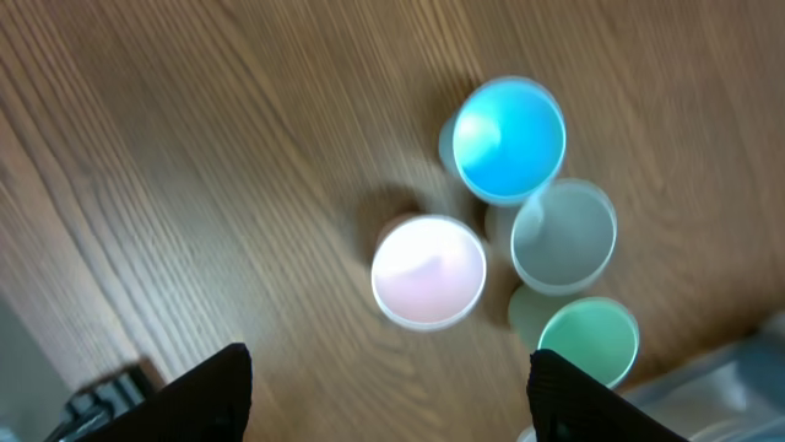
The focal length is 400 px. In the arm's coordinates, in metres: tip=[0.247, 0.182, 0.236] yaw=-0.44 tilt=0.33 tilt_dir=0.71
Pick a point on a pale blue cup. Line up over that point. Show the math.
Pale blue cup: pixel (503, 136)
Going straight down, the gripper lands at: (352, 216)
Error right in the image: about 0.119 m
Error up in the image: about 0.067 m
Image right, in the arm's axes = (cos(yaw), sin(yaw)) = (cos(-0.44), sin(-0.44)) = (0.905, -0.426)
Image up, in the arm's axes = (-sin(yaw), cos(yaw)) = (0.426, 0.905)
Move = error right * image right + error up * image up = 0.119 * (0.905, -0.426) + 0.067 * (0.426, 0.905) = (0.136, 0.010) m
New position = tip + move = (0.247, 0.182) + (0.136, 0.010) = (0.383, 0.192) m
Length of the move = sqrt(0.136^2 + 0.010^2) = 0.136 m
Lined up already (within 0.02 m)? 0.136 >= 0.02, so no
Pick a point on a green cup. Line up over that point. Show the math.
Green cup: pixel (584, 327)
Going straight down, the gripper lands at: (352, 216)
Error right in the image: about 0.196 m
Error up in the image: about -0.091 m
Image right, in the arm's axes = (cos(yaw), sin(yaw)) = (cos(-0.44), sin(-0.44)) = (0.905, -0.426)
Image up, in the arm's axes = (-sin(yaw), cos(yaw)) = (0.426, 0.905)
Move = error right * image right + error up * image up = 0.196 * (0.905, -0.426) + (-0.091) * (0.426, 0.905) = (0.139, -0.166) m
New position = tip + move = (0.247, 0.182) + (0.139, -0.166) = (0.386, 0.016) m
Length of the move = sqrt(0.139^2 + (-0.166)^2) = 0.217 m
Lined up already (within 0.02 m)? 0.217 >= 0.02, so no
